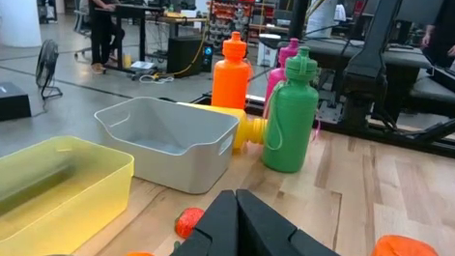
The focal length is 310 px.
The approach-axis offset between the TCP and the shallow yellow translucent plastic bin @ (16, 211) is 21.7 centimetres.
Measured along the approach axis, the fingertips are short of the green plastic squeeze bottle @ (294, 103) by 36.5 centimetres.
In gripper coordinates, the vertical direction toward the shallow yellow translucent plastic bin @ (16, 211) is down.
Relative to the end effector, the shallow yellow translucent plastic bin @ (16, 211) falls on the left.
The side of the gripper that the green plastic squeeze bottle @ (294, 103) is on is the right.
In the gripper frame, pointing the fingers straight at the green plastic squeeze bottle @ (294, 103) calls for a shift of 11.8 centimetres to the right and 4.3 centimetres down.
